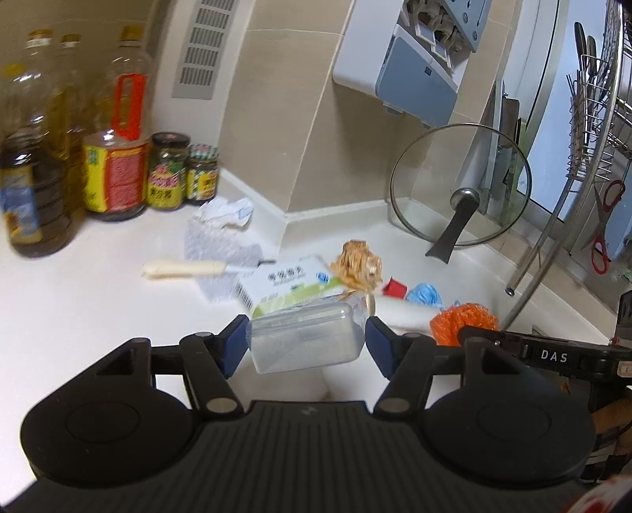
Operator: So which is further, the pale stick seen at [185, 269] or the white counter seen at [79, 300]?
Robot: The pale stick
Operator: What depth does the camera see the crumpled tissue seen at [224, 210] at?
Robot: Roughly 0.430 m
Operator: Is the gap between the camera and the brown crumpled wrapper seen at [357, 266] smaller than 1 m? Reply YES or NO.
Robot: YES
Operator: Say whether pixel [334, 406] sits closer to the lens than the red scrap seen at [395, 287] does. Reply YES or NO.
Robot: YES
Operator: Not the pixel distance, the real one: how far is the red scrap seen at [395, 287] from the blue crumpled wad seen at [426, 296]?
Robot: Roughly 0.054 m
